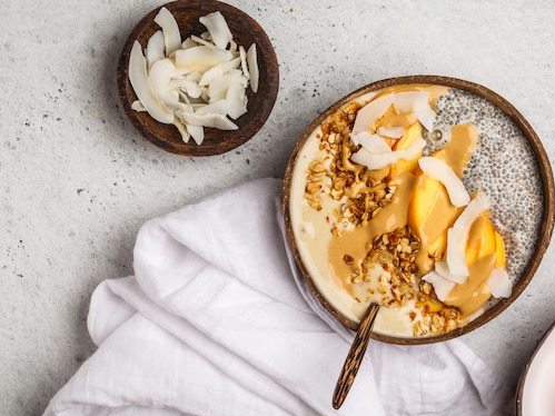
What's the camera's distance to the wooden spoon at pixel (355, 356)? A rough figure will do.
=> 52 centimeters
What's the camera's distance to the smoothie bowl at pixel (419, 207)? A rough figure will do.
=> 52 centimeters
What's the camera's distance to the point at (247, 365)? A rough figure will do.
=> 56 centimeters
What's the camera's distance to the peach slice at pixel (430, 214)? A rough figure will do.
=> 52 centimeters
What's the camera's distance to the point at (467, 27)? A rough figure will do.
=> 58 centimeters
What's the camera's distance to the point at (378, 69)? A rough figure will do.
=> 58 centimeters
